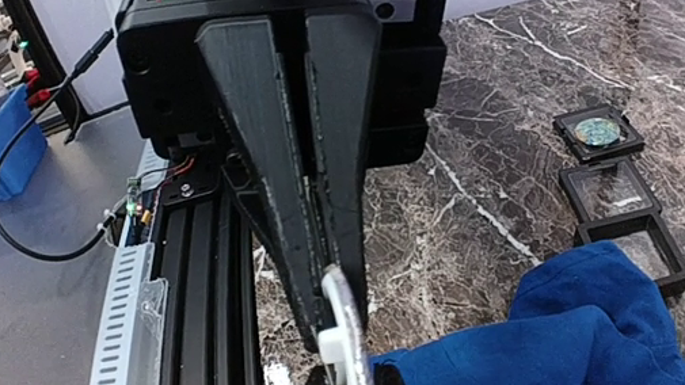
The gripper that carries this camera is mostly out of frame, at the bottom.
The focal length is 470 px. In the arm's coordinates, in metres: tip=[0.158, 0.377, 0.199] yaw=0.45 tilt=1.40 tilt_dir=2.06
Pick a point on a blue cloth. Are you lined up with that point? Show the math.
Blue cloth: pixel (577, 384)
Where the gripper would land if lowered vertically: (356, 382)
Offset right in the image ≈ 0.084 m
Offset up in the image ≈ 0.038 m
Image right, in the arm's axes = (cos(yaw), sin(yaw)) = (cos(0.45), sin(0.45)) = (0.900, 0.435)
Image up, in the arm's axes = (-sin(yaw), cos(yaw)) = (-0.435, 0.900)
Move = offset right × image right + offset up × image up = 0.084 × (0.900, 0.435) + 0.038 × (-0.435, 0.900) = (0.059, 0.071) m
Target = tip + move = (0.158, 0.377) + (0.059, 0.071) = (0.217, 0.448) m
Distance to move = √(0.059² + 0.071²) = 0.092 m
Lined up (within 0.02 m)? 0.092 ≥ 0.02, so no
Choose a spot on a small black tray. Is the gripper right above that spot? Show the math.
Small black tray: pixel (640, 231)
Where the gripper would land if lowered vertically: (356, 382)
Offset right in the image ≈ 0.191 m
Offset up in the image ≈ 0.169 m
Image right, in the arm's axes = (cos(yaw), sin(yaw)) = (cos(0.45), sin(0.45)) = (0.900, 0.435)
Image up, in the arm's axes = (-sin(yaw), cos(yaw)) = (-0.435, 0.900)
Move = offset right × image right + offset up × image up = 0.191 × (0.900, 0.435) + 0.169 × (-0.435, 0.900) = (0.098, 0.235) m
Target = tip + move = (0.158, 0.377) + (0.098, 0.235) = (0.256, 0.612) m
Distance to move = √(0.098² + 0.235²) = 0.255 m
Lined up (within 0.02 m)? 0.255 ≥ 0.02, so no
